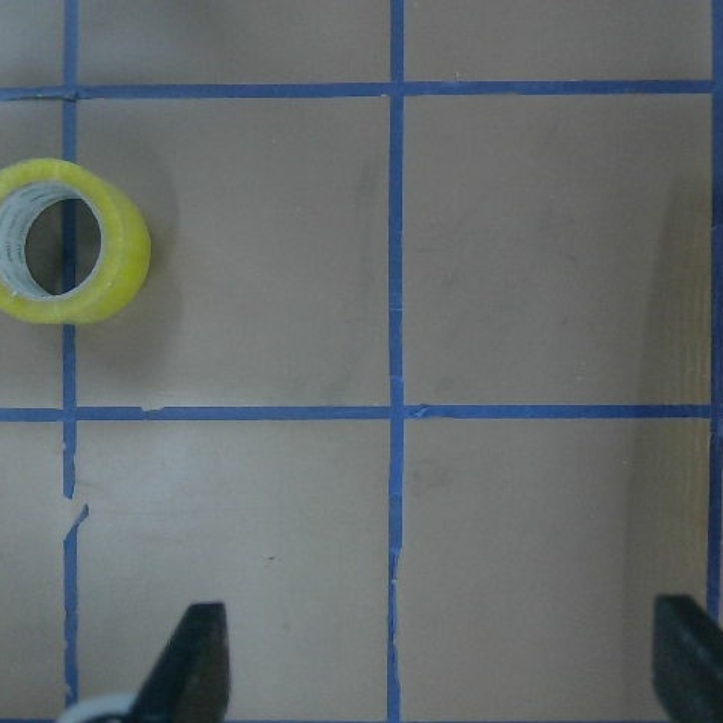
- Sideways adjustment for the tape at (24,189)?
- left: 25.7 cm
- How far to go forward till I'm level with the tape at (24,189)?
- 32.8 cm
